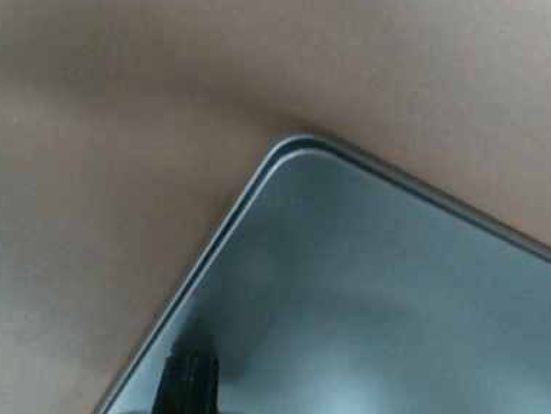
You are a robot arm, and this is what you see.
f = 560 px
Looking at this photo, what's the depth of the spot at pixel (148, 371)? roughly 169 millimeters
Depth to the spot at pixel (488, 73), please. roughly 132 millimeters
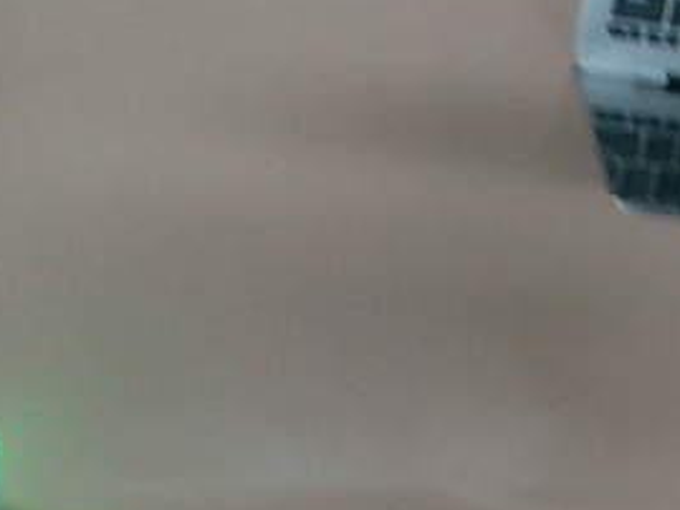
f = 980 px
Looking at this photo, what's the depth of the spot at pixel (34, 59)? roughly 529 millimeters
Depth to the spot at pixel (613, 392), please. roughly 564 millimeters
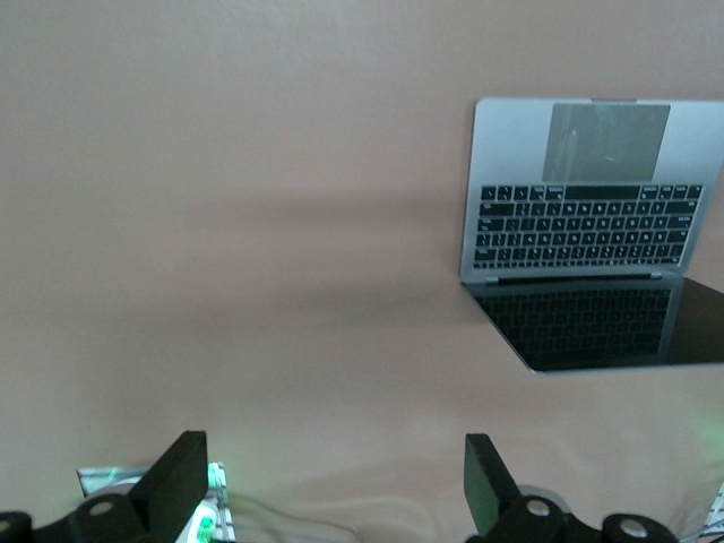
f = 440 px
Looking at this photo, what's the depth of the spot at pixel (347, 248)? roughly 506 millimeters
Depth to the spot at pixel (183, 272), please. roughly 497 millimeters
